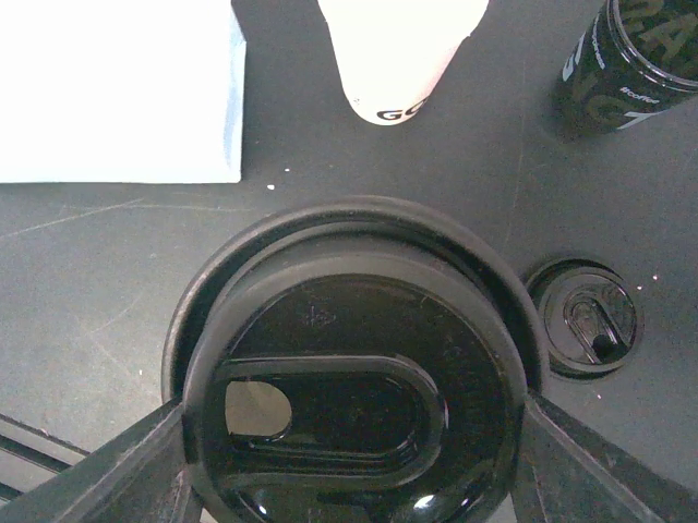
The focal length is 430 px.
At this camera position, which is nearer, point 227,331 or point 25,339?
point 227,331

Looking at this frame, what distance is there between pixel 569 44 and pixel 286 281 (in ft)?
1.144

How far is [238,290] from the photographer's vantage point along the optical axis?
86mm

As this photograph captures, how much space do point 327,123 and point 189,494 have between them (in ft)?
0.908

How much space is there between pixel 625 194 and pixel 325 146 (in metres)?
0.224

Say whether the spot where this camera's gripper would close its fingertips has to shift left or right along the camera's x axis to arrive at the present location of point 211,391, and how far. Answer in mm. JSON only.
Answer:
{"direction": "left", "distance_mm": 30}

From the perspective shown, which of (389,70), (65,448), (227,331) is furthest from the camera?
(65,448)

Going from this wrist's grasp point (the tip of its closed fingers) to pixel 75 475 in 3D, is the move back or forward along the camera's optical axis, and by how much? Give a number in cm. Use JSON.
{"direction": "back", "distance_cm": 3.5}

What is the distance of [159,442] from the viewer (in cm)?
7.8

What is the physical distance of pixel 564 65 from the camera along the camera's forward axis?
29.7 cm

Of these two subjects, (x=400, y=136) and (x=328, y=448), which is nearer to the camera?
(x=328, y=448)

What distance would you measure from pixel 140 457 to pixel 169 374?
1.00 inches

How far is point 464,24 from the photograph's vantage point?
0.210m

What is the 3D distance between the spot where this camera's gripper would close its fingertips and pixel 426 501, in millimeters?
27

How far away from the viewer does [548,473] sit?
0.081 meters

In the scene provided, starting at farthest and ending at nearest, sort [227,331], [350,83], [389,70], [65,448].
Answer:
1. [65,448]
2. [350,83]
3. [389,70]
4. [227,331]

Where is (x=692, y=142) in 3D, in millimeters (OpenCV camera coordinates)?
(259, -90, 314)

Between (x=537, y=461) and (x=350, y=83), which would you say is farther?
(x=350, y=83)

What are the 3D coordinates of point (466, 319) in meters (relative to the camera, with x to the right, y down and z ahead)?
(0.024, 0.011, 0.085)

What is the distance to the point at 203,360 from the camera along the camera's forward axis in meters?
0.085

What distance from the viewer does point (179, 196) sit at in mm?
316

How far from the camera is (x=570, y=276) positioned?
0.287m

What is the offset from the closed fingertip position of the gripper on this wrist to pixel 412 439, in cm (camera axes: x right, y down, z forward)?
(1.3, 0.7, 0.0)

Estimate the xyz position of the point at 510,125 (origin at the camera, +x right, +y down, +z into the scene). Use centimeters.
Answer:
(12.5, -10.3, 31.8)

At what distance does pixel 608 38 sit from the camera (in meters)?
0.235

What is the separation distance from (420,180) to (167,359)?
0.253 meters

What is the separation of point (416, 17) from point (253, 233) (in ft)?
0.574
